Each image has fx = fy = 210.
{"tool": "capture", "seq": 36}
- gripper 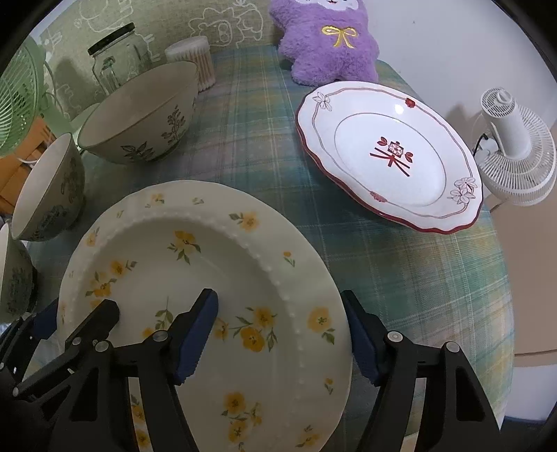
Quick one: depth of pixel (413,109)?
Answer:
About 0.164 metres from the camera.
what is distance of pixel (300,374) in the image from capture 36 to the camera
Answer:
0.083 metres.
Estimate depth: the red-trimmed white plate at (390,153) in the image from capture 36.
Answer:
It's 0.163 metres away.
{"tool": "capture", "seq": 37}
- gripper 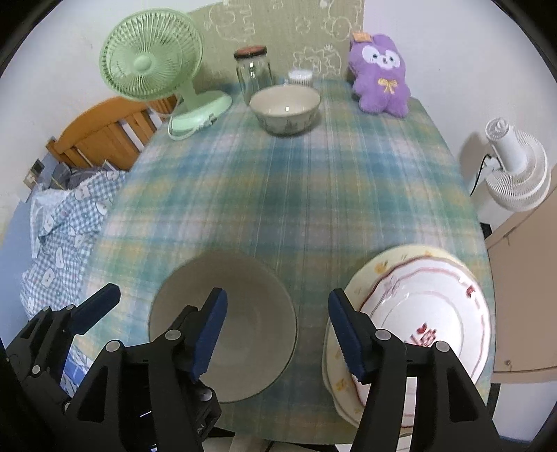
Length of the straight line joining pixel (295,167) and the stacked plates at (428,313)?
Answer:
Estimated: 0.277 metres.
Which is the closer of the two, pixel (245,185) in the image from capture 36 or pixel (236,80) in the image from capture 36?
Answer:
The nearer one is pixel (245,185) in the image from capture 36.
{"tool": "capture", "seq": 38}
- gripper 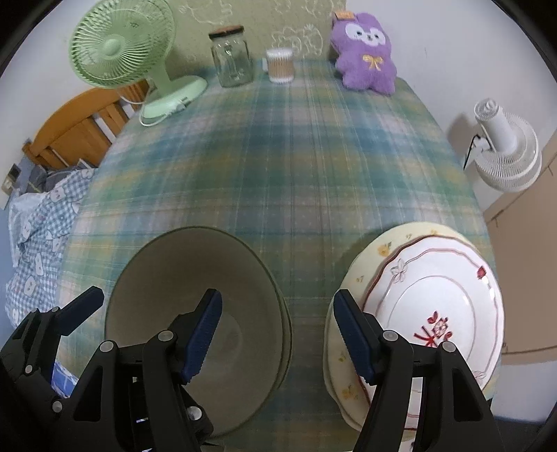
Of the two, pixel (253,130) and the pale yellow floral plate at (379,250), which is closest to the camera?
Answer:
the pale yellow floral plate at (379,250)
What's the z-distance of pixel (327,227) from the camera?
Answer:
Roughly 0.227 metres from the viewpoint.
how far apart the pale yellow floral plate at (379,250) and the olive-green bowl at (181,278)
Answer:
roughly 0.159 metres
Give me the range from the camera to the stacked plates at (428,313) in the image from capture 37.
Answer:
Roughly 0.180 metres.
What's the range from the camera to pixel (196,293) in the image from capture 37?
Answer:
Around 0.160 metres.
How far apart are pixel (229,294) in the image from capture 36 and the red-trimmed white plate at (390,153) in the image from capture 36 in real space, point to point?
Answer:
About 0.174 metres apart.
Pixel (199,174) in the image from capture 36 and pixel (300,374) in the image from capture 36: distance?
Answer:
I get 0.162 metres.
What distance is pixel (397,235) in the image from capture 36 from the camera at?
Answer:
That's 0.140 metres.
